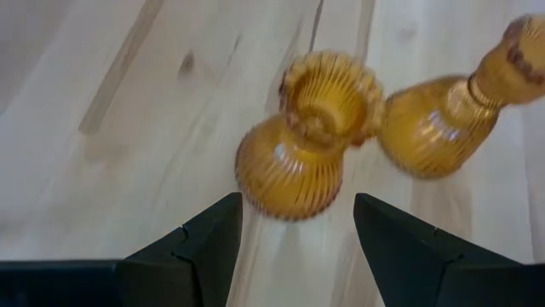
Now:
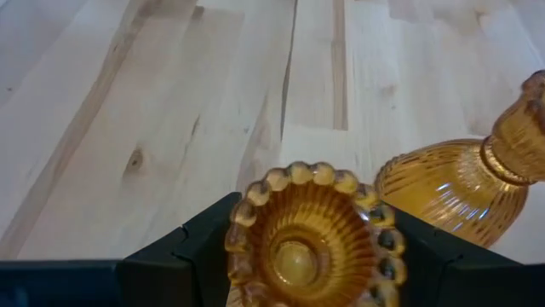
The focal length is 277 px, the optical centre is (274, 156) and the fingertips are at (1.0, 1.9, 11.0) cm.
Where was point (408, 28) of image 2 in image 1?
out of view
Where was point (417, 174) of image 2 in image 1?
[415, 104]
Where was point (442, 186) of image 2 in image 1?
[433, 113]
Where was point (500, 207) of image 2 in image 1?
[475, 130]
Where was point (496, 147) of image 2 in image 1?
[479, 81]
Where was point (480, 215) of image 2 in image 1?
[459, 136]
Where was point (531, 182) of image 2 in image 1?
[503, 106]
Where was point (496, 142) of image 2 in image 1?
[481, 75]
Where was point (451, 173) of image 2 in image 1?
[442, 103]
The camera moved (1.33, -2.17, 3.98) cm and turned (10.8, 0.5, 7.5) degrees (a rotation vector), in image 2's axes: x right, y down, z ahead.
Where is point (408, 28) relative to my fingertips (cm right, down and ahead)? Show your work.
In image 1: out of view, so can't triangulate
Depth by eye ≈ 25.0 cm
Right of the camera ≈ 12.2 cm
Down from the camera ≈ -11.7 cm
From the fingertips = (right, down, depth) − fingertips = (12.2, -11.7, 25.0) − (1.0, 1.9, 11.0) = (11.2, -13.6, 14.0) cm
Is that point where the fingertips would close? no
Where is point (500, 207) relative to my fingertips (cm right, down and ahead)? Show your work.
In image 1: (475, 130)
Lens distortion: small
Corrected for the turn = (475, 130) rotated by (-10.8, -0.5, -7.5) degrees = (468, 157)
Shift in y = 157 − 207 = -50 px
Pixels from centre = 157 − 156 = 1 px
Depth = (focal length × move down − pixels from centre × move ahead) / shift = (277 × (-2.17) − 1 × 3.98) / (-50) = (-601.09 − 3.98) / (-50) = -605.07 / (-50) = 12.1 cm
Right of the camera = (x − centre x) × depth / focal length = (500 − 274) × 12.1 / 277 = 9.9 cm
Down from the camera = (y − centre y) × depth / focal length = (207 − 156) × 12.1 / 277 = 2.2 cm
From the fingertips = (right, down, depth) − fingertips = (9.9, 2.2, 12.1) − (1.0, 1.9, 11.0) = (8.9, 0.3, 1.1) cm
Is that point where the fingertips would close? no
